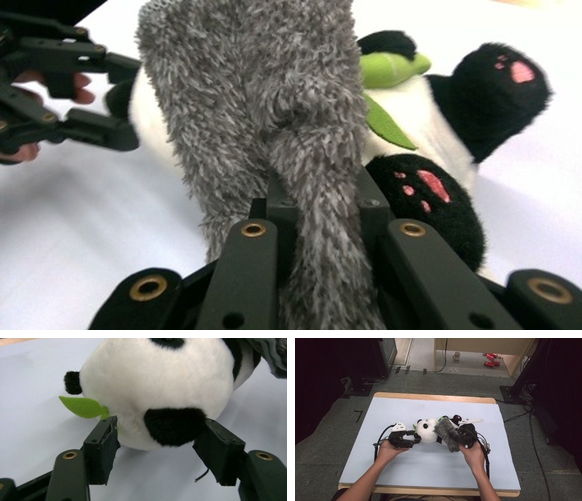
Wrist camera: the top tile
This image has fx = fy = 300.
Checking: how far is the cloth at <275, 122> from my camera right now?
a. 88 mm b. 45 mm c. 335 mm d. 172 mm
a.
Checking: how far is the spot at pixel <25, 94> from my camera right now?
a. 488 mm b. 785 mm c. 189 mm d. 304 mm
c.
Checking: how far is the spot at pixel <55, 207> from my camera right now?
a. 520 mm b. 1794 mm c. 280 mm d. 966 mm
c.
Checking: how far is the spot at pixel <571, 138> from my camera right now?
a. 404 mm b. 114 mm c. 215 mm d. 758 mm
c.
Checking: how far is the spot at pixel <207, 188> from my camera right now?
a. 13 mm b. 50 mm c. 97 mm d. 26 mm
c.
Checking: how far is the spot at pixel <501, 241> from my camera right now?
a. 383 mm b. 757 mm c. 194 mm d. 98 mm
c.
